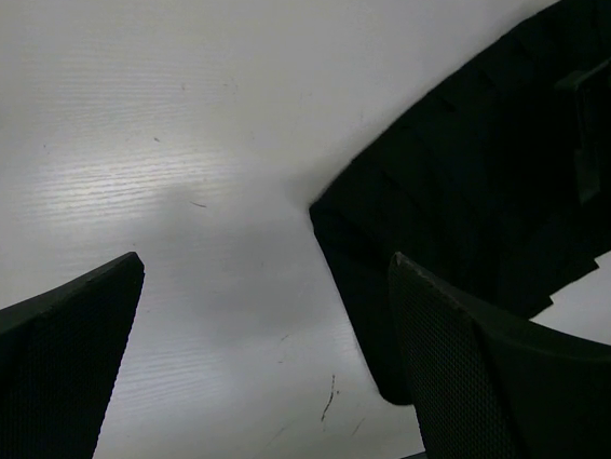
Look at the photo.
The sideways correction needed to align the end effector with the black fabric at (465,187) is 6.7 in to the right.
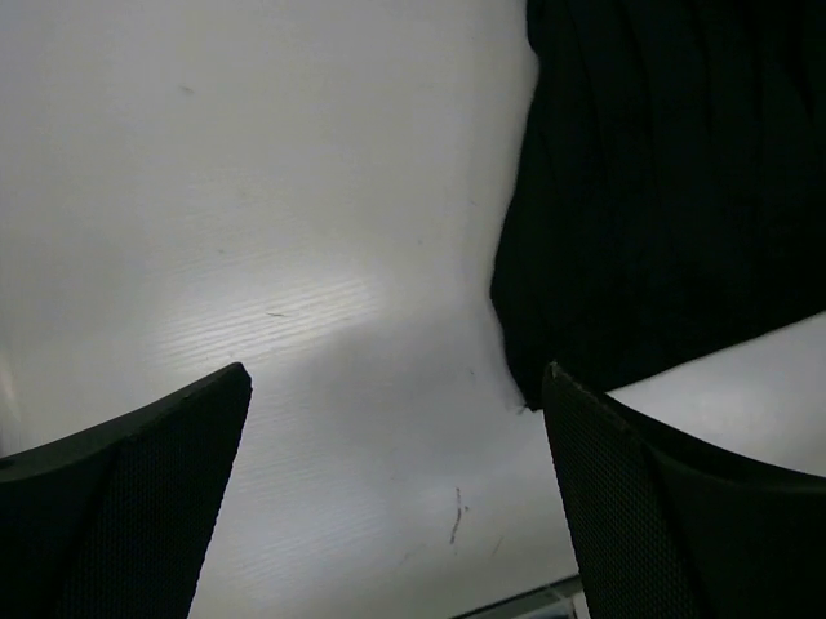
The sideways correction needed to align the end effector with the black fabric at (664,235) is 7.7 in to the right.
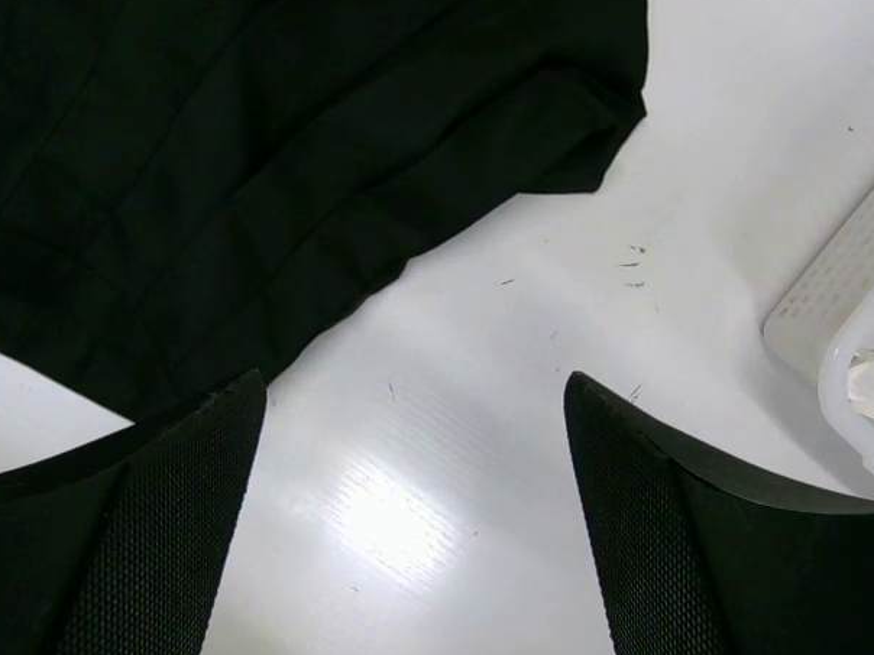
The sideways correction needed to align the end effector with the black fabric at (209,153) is 4.5 in to the left.
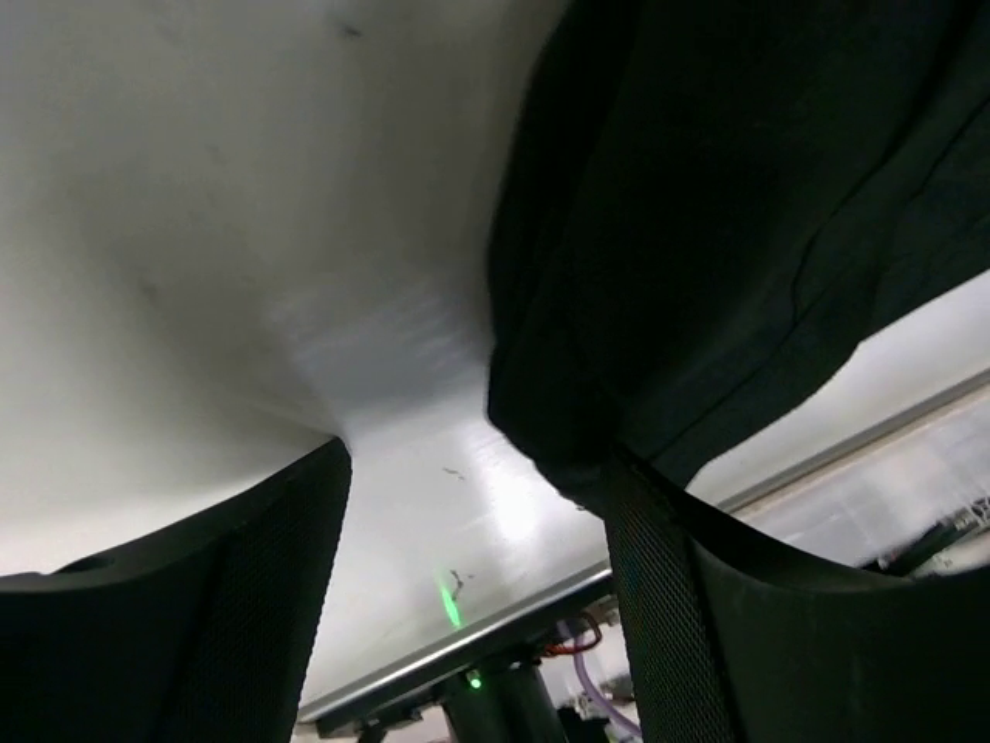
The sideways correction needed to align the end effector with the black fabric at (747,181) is 2.0 in to the right.
